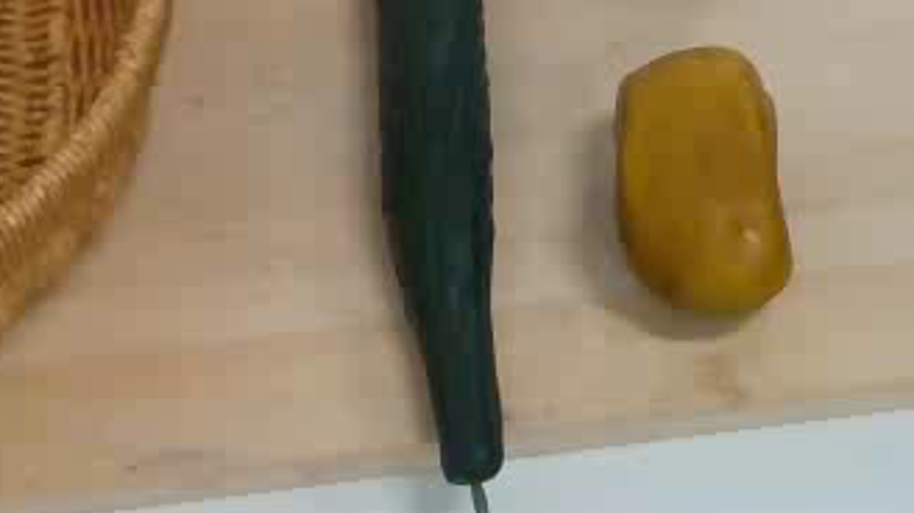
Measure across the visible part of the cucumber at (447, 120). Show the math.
Physical size ≈ 3.6 cm
Edges: (380, 125), (488, 118)
Size in pixels = sqrt((488 - 380)^2 + (125 - 118)^2) = 108 px
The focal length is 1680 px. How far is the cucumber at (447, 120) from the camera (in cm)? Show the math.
Depth = focal length * physical size / size in pixels = 1680 * 3.6 / 108 = 56.0 cm
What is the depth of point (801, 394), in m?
0.541
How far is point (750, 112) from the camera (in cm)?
53.7
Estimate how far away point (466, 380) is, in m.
0.513
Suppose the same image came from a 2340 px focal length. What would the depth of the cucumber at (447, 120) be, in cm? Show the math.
Depth = focal length * physical size / size in pixels = 2340 * 3.6 / 108 = 78.0 cm
